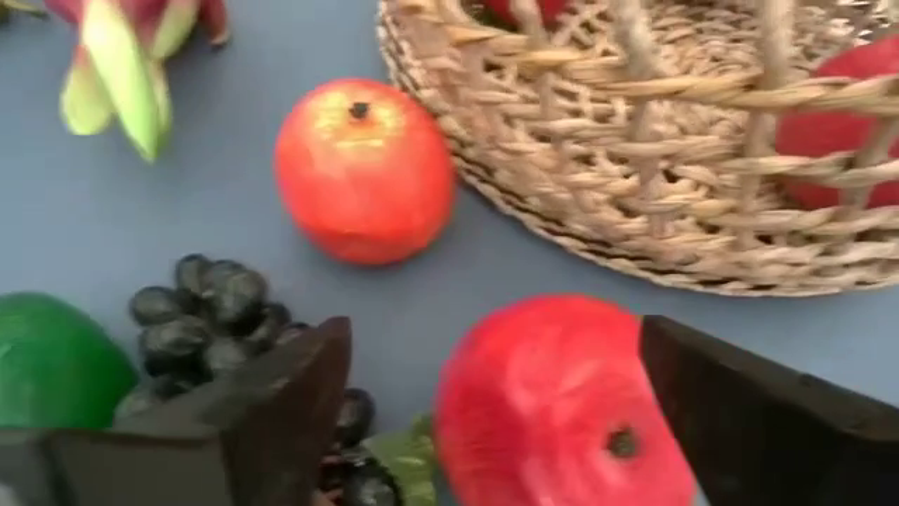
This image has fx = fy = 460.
Going by the image alone, is the large red apple at (816, 134) on the right or the left of the red fruit at (363, 162)? Return JSON. -> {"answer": "right"}
Should the gripper go up or down in the frame to retreat from the large red apple at (816, 134)? Return JSON. -> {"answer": "down"}
